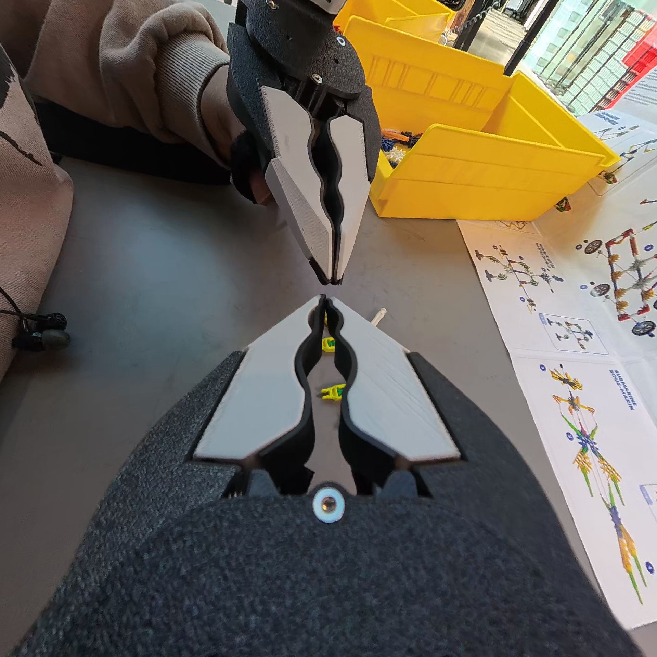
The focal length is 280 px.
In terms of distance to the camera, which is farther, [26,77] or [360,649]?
[26,77]

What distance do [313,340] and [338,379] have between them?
0.333 ft

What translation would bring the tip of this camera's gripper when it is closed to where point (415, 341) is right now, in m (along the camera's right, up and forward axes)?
(0.075, -0.026, 0.086)

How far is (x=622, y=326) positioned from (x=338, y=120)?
1.215 feet

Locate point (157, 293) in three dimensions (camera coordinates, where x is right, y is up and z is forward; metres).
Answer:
(-0.121, 0.025, 0.196)

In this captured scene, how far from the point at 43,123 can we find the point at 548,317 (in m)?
0.507

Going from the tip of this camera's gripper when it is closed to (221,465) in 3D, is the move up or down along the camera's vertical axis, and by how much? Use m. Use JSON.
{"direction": "down", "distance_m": 0.046}

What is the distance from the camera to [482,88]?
403 mm

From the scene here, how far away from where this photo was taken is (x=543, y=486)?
8.07 inches

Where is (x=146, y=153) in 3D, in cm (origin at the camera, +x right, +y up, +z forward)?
(-16.0, 15.4, 24.3)

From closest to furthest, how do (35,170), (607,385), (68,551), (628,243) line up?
(68,551), (35,170), (607,385), (628,243)

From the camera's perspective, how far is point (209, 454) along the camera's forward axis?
64 millimetres

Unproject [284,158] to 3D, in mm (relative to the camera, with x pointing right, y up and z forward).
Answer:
(-22, 83, 135)

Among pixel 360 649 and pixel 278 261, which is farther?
pixel 278 261

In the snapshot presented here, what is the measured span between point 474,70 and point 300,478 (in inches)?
21.22

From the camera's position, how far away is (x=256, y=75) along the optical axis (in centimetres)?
13.8

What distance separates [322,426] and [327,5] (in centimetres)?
25.1

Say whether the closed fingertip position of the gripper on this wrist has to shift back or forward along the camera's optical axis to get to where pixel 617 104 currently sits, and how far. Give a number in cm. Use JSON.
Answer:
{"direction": "forward", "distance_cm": 23.2}

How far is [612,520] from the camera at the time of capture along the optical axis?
207 mm

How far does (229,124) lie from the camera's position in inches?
8.06

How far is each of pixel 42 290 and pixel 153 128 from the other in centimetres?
16.8

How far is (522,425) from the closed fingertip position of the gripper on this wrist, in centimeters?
20.0

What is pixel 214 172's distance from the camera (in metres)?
0.268

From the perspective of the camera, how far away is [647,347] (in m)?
0.285

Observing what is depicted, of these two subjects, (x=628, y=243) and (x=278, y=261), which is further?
(x=628, y=243)

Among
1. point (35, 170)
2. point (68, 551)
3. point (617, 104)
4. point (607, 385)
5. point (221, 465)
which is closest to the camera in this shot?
point (221, 465)

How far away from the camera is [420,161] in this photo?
0.815ft
